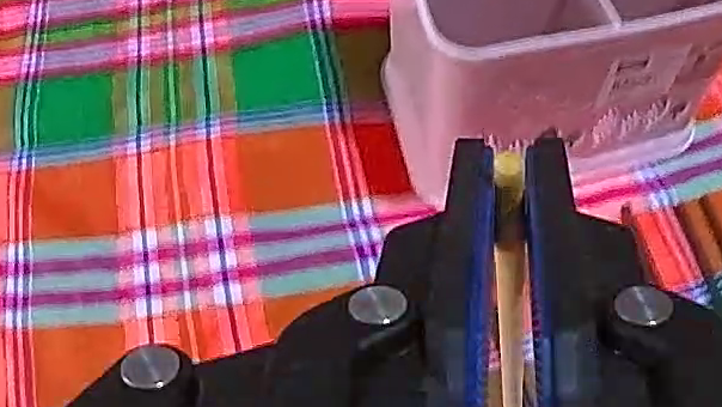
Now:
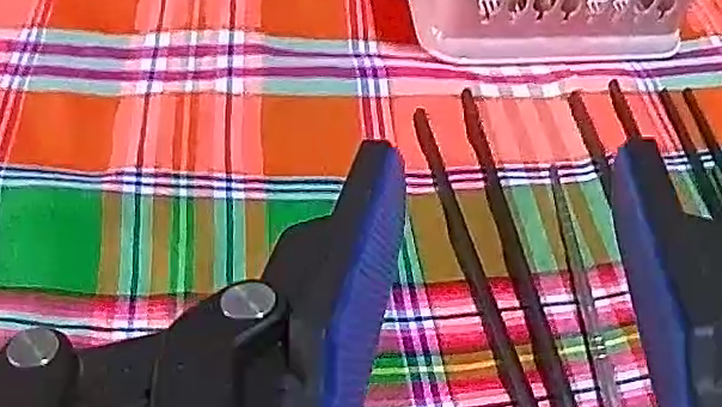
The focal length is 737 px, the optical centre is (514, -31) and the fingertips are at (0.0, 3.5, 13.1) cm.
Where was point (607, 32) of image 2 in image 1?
[616, 146]
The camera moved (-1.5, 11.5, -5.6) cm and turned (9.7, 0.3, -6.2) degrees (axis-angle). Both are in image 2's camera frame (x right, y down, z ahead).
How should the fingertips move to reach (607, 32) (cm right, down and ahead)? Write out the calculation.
Same point in image 1: (616, 146)
Lens distortion: small
With the camera's turn undone = (616, 146) rotated by (-9.7, -0.3, 6.2) degrees = (590, 295)
Shift in y = 295 − 32 = 263 px
Pixels from centre = 295 − (-31) = 326 px
Depth = (focal length × move down − pixels from centre × move ahead) / shift = (737 × 11.5 − 326 × (-5.6)) / 263 = (8475.5 − (-1825.6)) / 263 = 10301.1 / 263 = 39.2 cm
Right of the camera = (x − centre x) × depth / focal length = (607 − 514) × 39.2 / 737 = 4.9 cm
Down from the camera = (y − centre y) × depth / focal length = (32 − (-31)) × 39.2 / 737 = 3.4 cm
From the fingertips = (right, down, depth) − fingertips = (4.9, 3.4, 39.2) − (0.0, 3.5, 13.1) = (4.9, -0.1, 26.1) cm
Between the fingers? no
